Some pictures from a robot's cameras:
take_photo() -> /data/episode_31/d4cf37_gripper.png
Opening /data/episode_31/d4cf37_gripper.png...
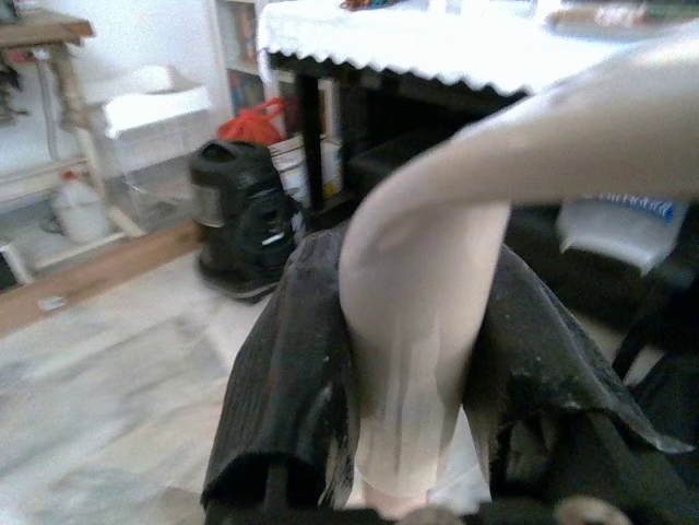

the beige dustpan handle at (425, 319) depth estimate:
0.060 metres
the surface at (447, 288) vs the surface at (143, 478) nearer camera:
the surface at (447, 288)
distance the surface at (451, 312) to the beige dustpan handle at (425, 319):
0.004 metres
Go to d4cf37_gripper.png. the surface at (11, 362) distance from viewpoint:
1.084 metres
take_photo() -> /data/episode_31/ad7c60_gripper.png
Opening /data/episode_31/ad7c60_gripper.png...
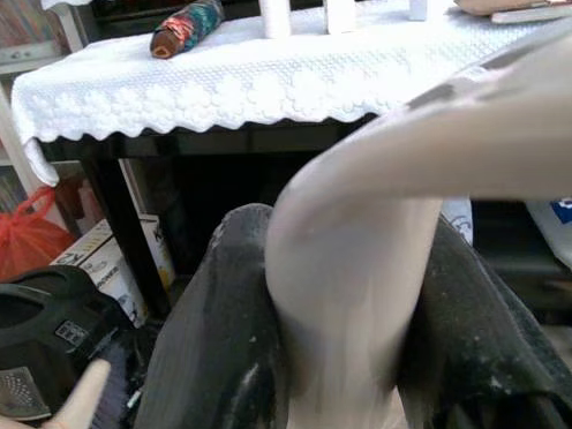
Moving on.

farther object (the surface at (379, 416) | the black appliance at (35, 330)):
the black appliance at (35, 330)
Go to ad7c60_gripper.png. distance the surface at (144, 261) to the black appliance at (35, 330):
0.298 metres
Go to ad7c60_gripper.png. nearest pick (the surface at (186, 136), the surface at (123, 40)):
the surface at (186, 136)
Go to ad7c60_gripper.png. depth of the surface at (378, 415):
0.078 metres
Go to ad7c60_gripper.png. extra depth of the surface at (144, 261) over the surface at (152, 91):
0.319 metres
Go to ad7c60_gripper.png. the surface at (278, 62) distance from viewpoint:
0.633 metres
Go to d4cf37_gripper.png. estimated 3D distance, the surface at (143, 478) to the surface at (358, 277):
0.994 metres
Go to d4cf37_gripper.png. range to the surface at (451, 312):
0.060 metres
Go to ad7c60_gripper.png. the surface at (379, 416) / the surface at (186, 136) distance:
0.680 metres
